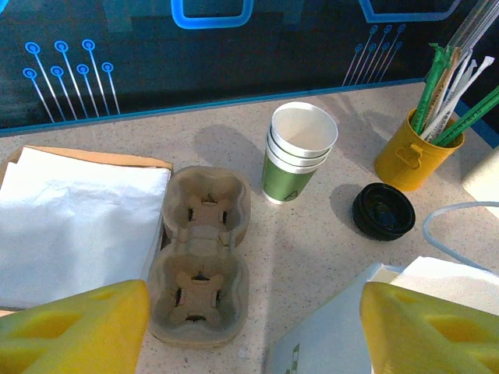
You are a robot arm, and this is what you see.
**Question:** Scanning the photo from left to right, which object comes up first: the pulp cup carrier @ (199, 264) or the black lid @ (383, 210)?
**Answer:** the pulp cup carrier

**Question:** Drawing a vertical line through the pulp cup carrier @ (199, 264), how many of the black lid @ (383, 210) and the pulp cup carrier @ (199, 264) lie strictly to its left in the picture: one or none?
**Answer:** none

